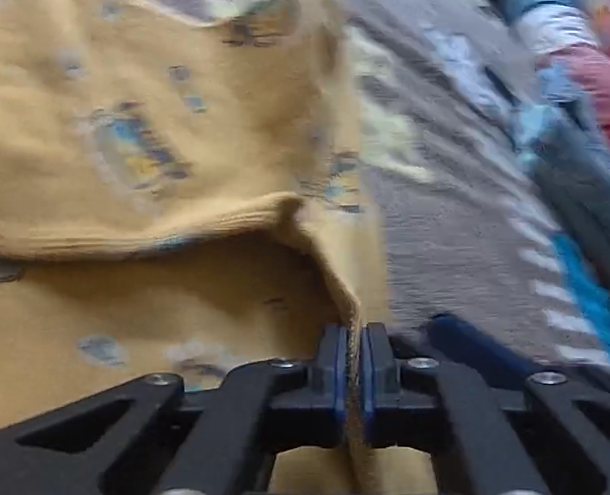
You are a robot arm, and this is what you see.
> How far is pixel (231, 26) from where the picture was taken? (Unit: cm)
It's roughly 22.4 centimetres from the lens.
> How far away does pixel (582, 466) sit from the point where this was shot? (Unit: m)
It's 0.071 metres away.
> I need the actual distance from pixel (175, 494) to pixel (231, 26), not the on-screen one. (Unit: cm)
Somewhere around 20.0 centimetres.
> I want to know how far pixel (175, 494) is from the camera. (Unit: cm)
Around 6.7 centimetres.
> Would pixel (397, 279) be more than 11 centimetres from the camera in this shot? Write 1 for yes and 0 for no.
1
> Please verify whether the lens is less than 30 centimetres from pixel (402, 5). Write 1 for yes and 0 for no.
0
